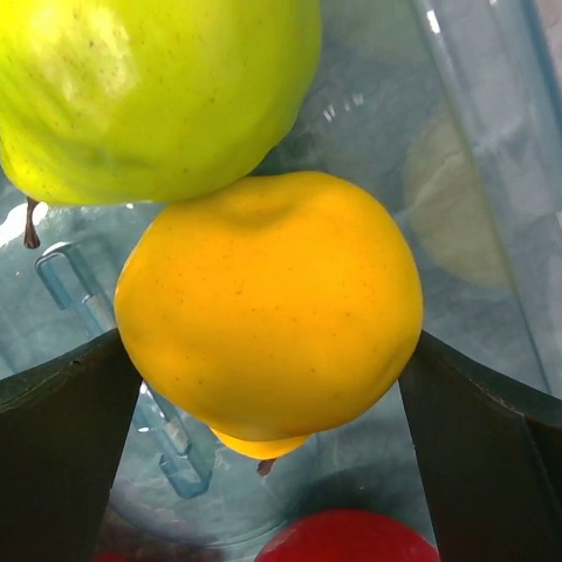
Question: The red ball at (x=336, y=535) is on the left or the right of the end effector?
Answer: right

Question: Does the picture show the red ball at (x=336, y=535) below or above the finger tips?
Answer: below

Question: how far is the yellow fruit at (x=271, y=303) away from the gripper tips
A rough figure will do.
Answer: approx. 5 centimeters

